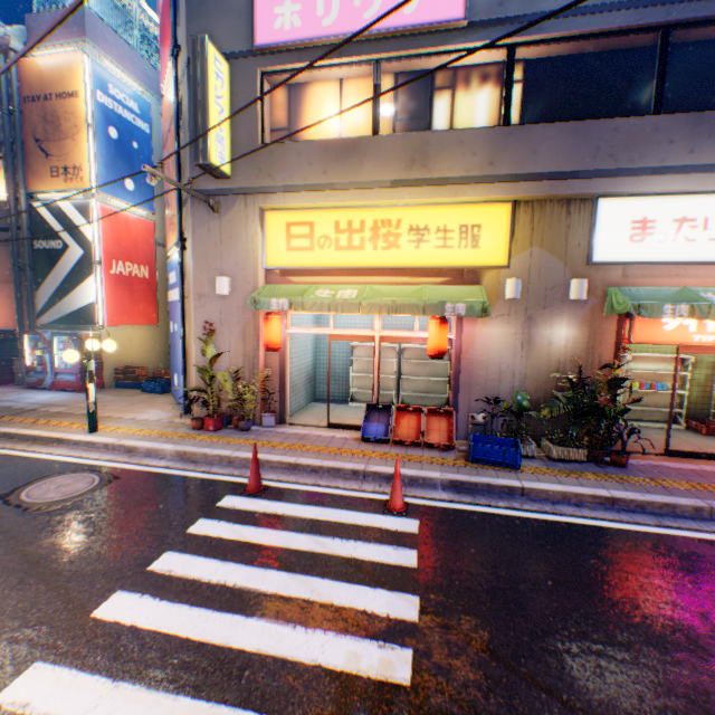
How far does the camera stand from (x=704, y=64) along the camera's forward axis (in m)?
7.09

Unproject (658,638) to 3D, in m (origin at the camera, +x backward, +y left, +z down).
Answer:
(-3.46, -2.92, 2.72)

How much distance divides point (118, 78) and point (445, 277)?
14334 millimetres

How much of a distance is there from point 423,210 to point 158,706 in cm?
842

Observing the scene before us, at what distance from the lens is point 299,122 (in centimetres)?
873

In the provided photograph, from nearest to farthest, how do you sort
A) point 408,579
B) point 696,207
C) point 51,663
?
1. point 51,663
2. point 408,579
3. point 696,207

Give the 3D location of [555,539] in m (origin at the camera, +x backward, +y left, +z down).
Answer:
(-5.01, -2.78, 2.55)

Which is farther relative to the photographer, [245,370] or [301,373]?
[301,373]

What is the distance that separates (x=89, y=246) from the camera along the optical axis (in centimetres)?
1242

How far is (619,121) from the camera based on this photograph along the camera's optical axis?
6.91 meters

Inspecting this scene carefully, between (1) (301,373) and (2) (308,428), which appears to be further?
(1) (301,373)

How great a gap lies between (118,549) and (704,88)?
12927 mm

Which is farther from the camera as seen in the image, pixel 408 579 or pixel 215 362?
pixel 215 362

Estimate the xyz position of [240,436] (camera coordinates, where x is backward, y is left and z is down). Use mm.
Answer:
(-8312, 2715, 1831)

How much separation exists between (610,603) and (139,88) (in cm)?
1986

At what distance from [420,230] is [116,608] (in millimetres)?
7913

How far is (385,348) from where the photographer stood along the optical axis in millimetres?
11484

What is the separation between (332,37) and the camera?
765 cm

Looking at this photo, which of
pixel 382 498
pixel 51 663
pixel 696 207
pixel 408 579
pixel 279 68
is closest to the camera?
pixel 51 663

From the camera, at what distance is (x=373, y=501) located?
19.5 ft

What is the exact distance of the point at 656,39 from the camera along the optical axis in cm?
704

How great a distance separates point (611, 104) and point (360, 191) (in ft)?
18.1

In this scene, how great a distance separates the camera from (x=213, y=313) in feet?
29.6
